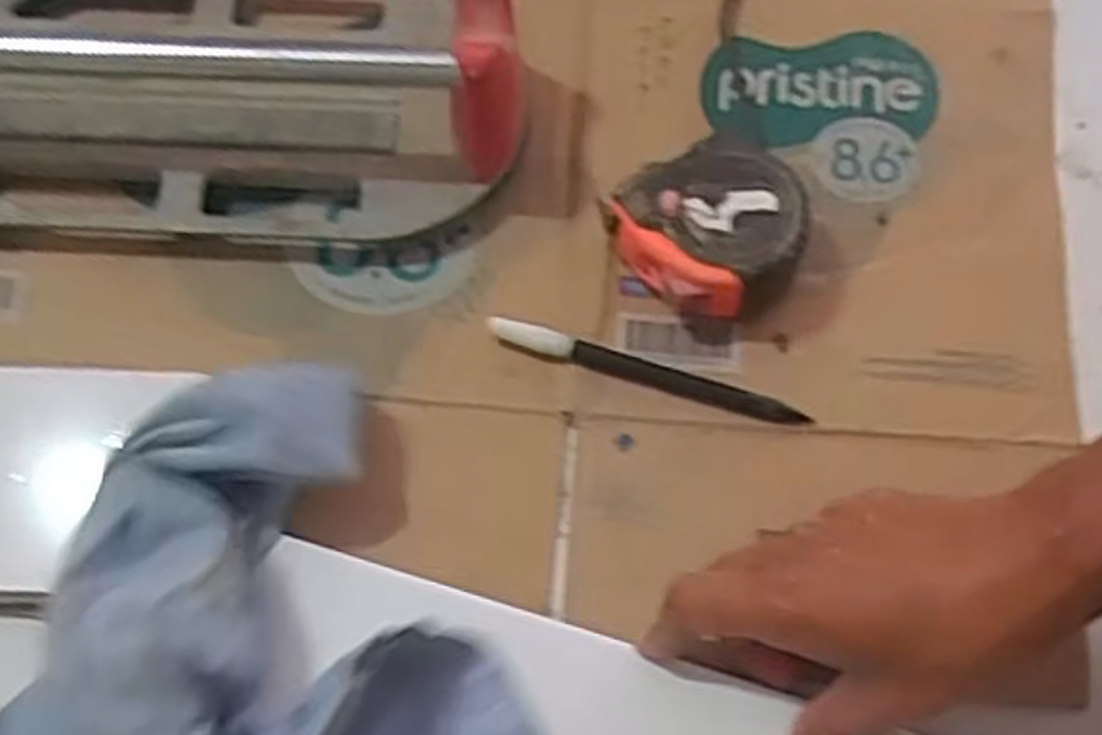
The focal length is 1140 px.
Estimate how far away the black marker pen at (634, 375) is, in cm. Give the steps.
Opposite edges: (488, 328), (811, 421)
True size across the view ~ 15.2 cm
Size in the image = sqrt((811 - 488)**2 + (421 - 328)**2) = 336 px
Distance = focal length * true size / size in the image = 1140 * 15.2 / 336 = 51.6 cm
